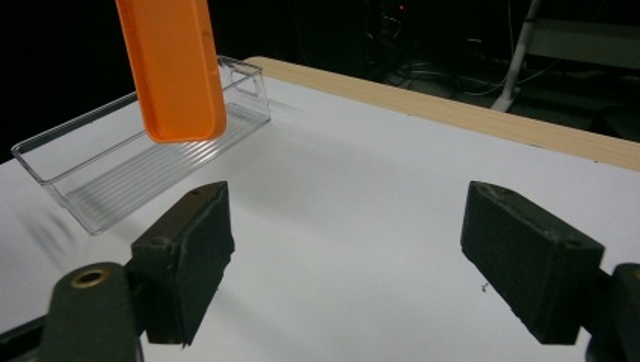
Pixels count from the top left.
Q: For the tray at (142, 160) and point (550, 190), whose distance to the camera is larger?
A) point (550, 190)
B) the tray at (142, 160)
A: B) the tray at (142, 160)
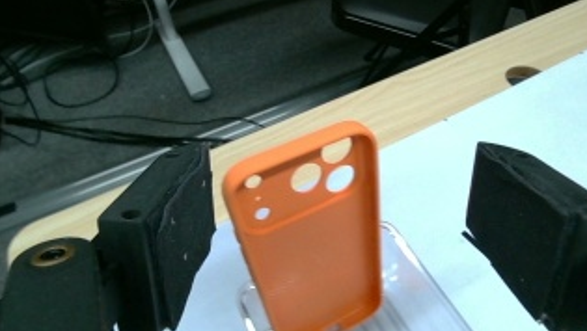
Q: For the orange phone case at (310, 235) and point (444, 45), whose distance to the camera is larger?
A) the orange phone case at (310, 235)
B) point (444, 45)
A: B) point (444, 45)
